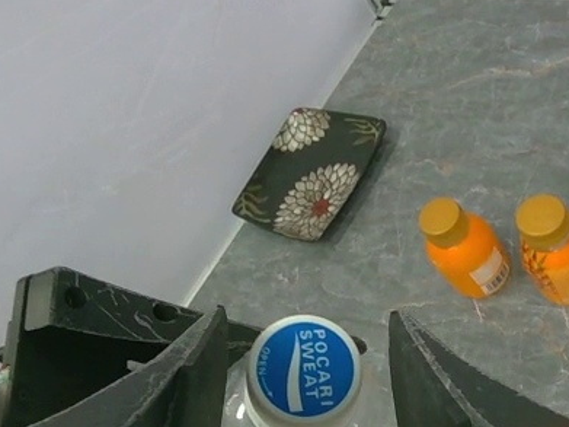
How far should the hand move laterally to line up with the orange bottle at <466, 249>? -> Approximately 5.4 in right.
How much space is there between your fingertips and the cap at <304, 363>? -> I estimate 0.4 in.
Estimate the distance between the camera and the orange bottle at <466, 249>. -> That's 20.1 in.
